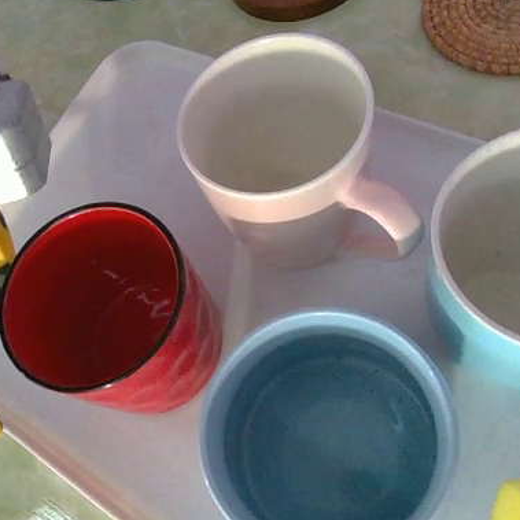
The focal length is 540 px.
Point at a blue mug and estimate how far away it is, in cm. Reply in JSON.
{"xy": [328, 438], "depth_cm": 26.1}
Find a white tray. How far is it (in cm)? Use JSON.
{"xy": [142, 93], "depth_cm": 37.7}
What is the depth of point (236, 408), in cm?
23.7
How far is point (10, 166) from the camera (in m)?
0.160
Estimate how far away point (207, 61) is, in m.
0.360
